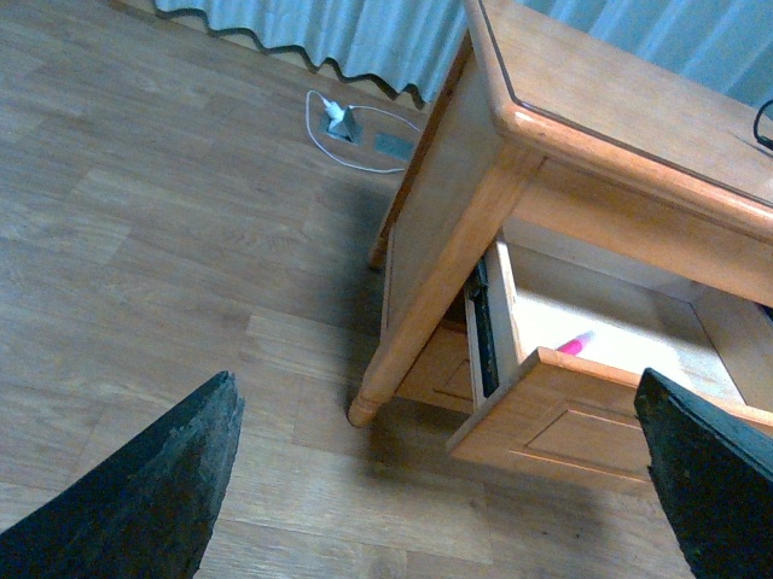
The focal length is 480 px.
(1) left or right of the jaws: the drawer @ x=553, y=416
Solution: Right
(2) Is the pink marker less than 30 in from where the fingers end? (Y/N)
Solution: Y
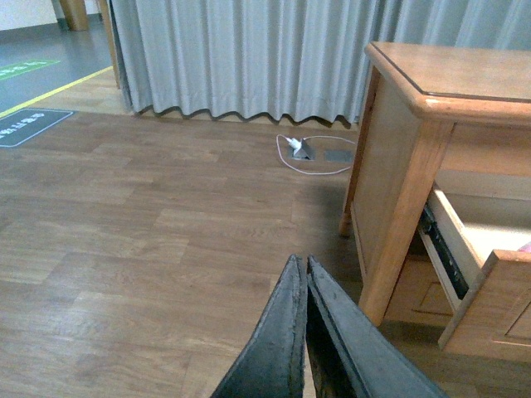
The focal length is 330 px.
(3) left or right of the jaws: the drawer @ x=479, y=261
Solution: Right
